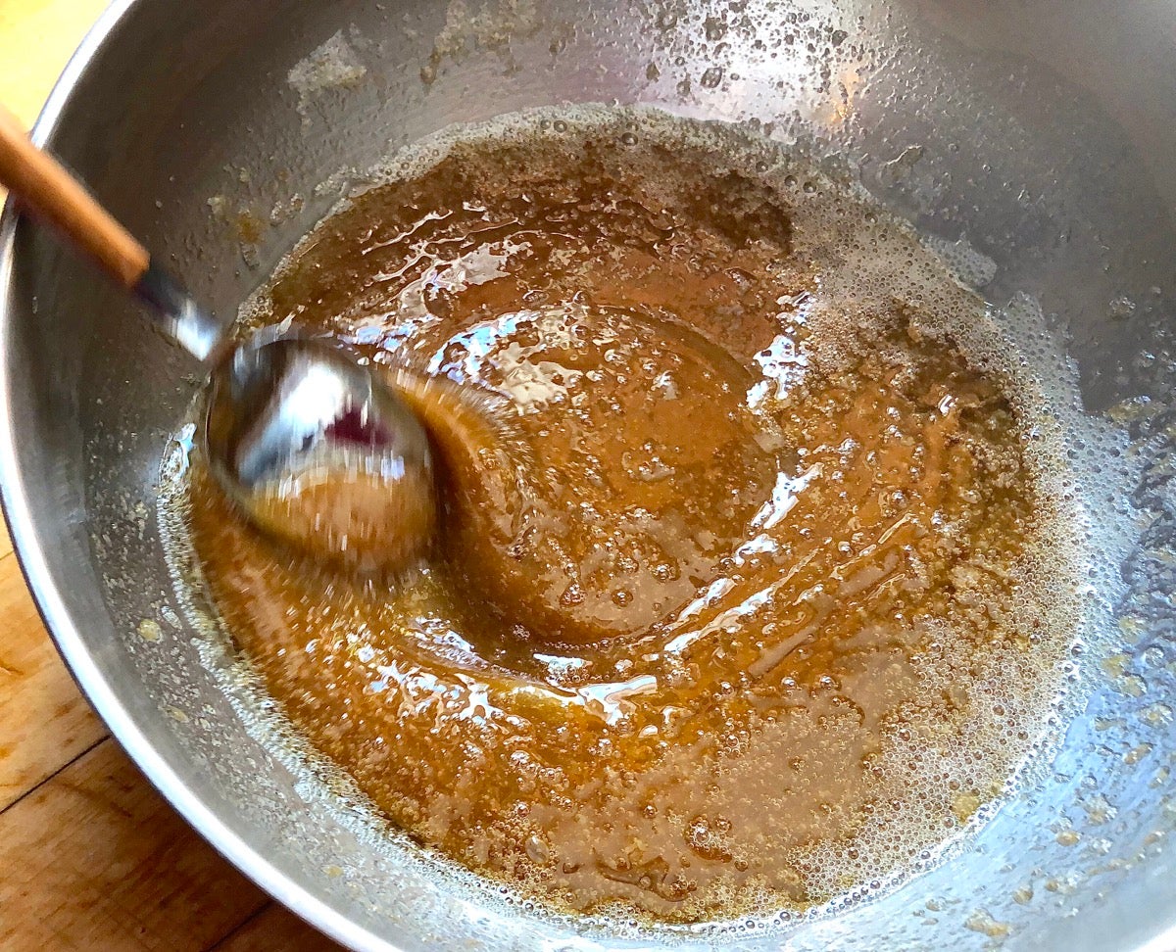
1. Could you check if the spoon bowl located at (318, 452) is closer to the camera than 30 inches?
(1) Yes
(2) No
(1)
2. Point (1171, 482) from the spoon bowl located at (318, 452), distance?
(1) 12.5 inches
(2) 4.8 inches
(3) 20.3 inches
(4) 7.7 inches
(4)
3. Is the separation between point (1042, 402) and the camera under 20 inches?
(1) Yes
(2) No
(1)
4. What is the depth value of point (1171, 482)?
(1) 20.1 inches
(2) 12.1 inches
(2)
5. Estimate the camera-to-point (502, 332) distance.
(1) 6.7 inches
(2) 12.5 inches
(2)
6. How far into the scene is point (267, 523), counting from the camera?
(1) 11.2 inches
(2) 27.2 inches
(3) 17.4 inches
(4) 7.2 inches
(1)
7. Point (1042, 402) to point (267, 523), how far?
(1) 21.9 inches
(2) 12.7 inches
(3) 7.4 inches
(3)
